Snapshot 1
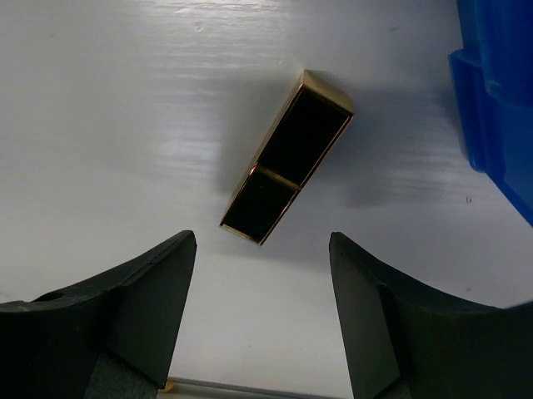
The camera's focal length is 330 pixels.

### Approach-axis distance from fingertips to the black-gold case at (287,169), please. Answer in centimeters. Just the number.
1.2

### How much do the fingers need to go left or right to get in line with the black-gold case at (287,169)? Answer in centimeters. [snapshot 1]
right 1.1

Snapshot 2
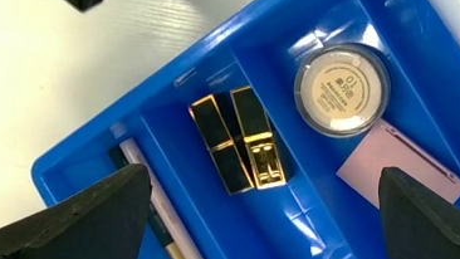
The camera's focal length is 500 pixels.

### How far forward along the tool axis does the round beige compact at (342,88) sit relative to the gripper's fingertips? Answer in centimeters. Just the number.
13.8

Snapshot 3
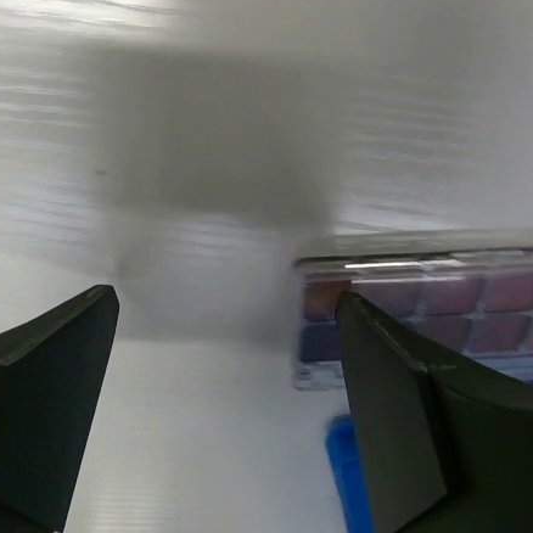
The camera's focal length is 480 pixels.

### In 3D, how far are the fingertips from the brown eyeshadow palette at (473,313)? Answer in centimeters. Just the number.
8.8

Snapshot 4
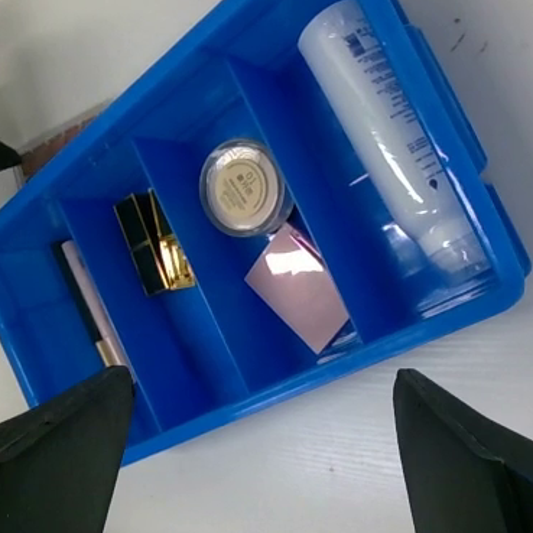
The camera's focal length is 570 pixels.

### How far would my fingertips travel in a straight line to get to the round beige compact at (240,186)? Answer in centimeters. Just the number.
22.8

